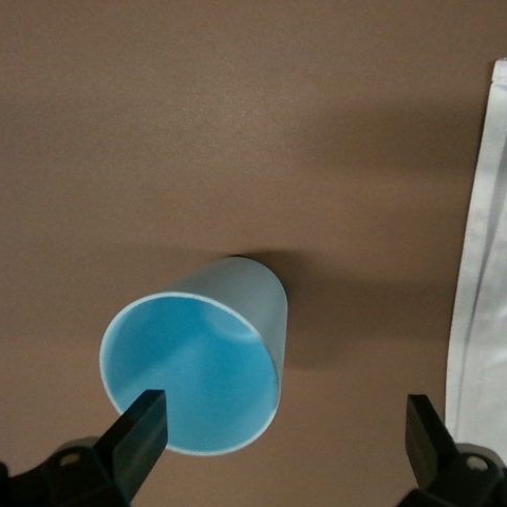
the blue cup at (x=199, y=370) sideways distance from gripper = left 5.2 centimetres
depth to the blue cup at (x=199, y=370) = 22.2 centimetres
